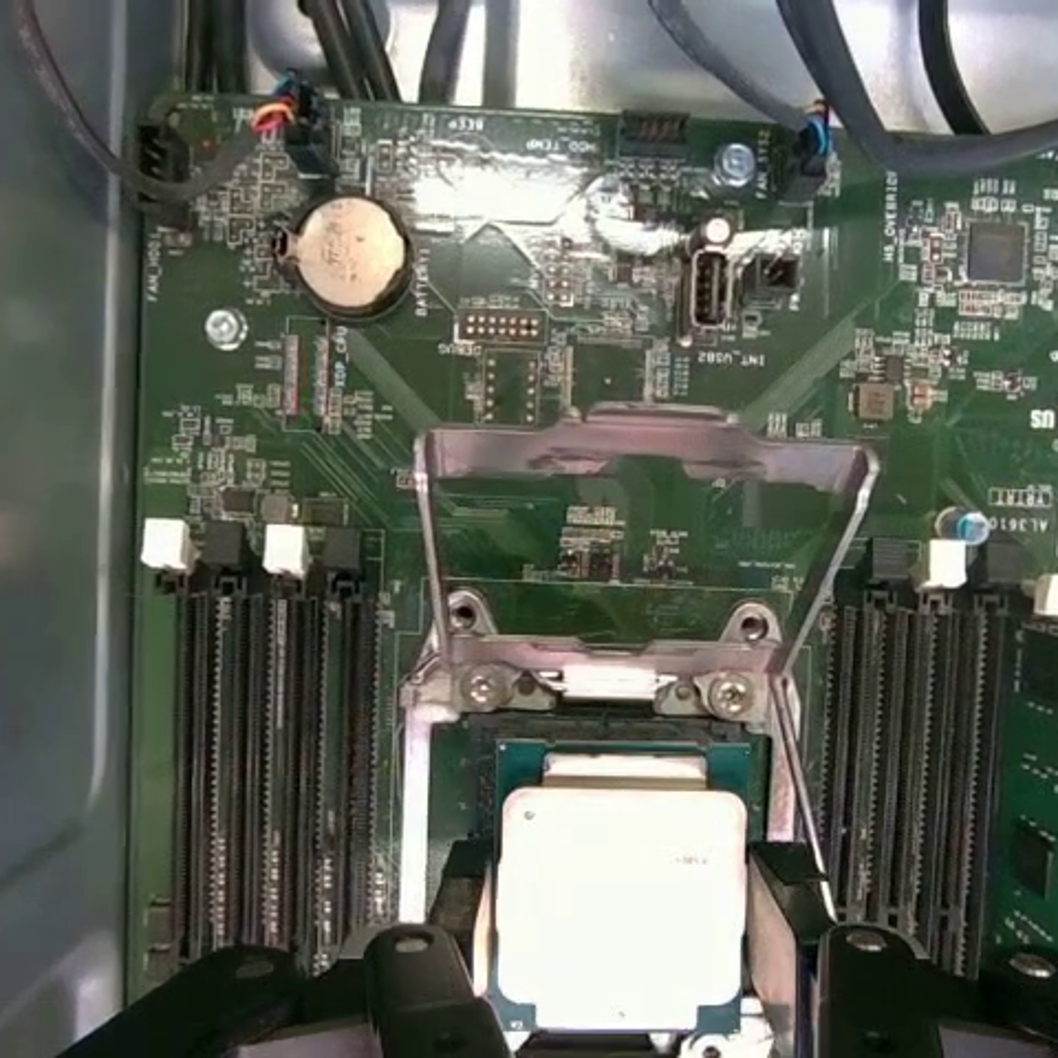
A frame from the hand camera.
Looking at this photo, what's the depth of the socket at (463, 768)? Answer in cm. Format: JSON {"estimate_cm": 16.8}
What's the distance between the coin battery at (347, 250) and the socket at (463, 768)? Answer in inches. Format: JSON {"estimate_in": 3.9}
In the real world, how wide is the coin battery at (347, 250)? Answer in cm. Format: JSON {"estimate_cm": 2.2}
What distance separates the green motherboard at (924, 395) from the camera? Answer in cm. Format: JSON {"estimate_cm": 16.8}
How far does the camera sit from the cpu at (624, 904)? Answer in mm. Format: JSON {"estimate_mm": 149}
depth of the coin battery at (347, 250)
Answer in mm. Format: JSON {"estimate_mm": 159}
